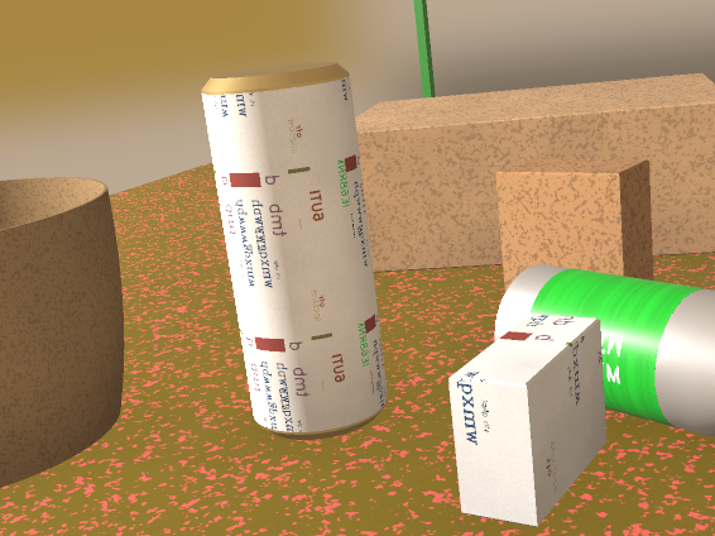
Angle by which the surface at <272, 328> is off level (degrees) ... 90
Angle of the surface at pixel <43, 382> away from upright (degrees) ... 9
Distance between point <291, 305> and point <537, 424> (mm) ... 107
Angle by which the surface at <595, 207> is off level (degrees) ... 90
